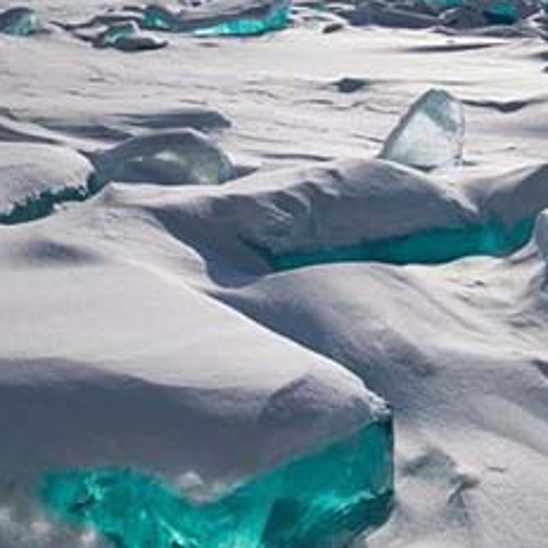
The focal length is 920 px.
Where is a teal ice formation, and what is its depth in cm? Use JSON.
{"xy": [236, 520], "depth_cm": 146.9}
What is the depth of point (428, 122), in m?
3.383
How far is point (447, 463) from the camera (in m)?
1.742
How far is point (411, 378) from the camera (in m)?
1.973
